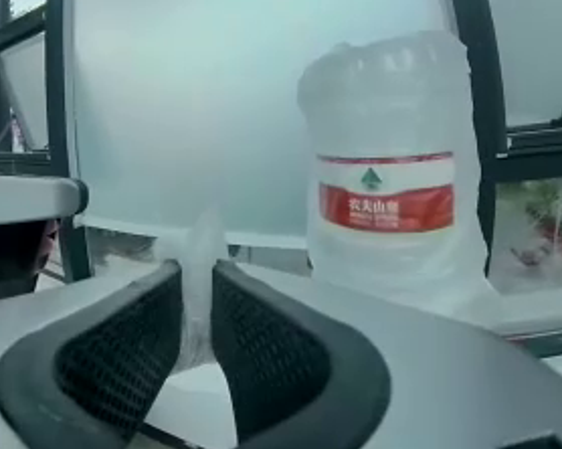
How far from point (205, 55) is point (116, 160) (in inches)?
25.78

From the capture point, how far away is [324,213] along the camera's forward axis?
19.84 inches

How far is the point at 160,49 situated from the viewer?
3.280 ft

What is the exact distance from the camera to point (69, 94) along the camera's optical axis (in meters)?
1.16

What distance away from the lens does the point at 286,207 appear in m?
1.12

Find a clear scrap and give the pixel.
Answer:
[193, 278]

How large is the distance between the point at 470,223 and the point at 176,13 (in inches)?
45.26

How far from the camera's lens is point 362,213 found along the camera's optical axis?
438 millimetres

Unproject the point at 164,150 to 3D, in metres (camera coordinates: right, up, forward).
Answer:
(-0.466, 0.283, 1.157)

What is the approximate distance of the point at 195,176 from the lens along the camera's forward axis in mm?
1163

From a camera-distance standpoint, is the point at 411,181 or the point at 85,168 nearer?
the point at 411,181

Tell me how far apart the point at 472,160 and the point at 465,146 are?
1.04 inches

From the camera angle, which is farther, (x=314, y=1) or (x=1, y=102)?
(x=1, y=102)

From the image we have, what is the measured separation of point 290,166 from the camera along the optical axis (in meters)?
1.06

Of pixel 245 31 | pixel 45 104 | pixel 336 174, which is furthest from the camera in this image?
pixel 45 104

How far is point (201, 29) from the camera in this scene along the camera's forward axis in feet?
3.08

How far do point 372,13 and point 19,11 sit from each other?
206.0 cm

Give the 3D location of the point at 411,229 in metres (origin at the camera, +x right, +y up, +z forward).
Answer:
(0.170, -0.012, 0.418)
